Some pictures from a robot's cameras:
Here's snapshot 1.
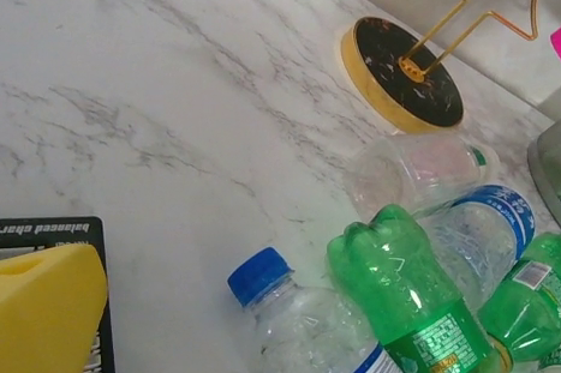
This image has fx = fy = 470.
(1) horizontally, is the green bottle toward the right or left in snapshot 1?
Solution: right
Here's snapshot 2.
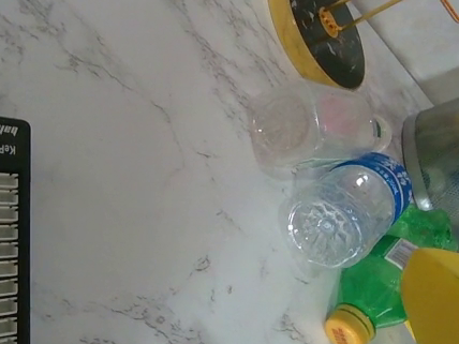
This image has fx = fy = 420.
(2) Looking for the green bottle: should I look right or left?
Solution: right
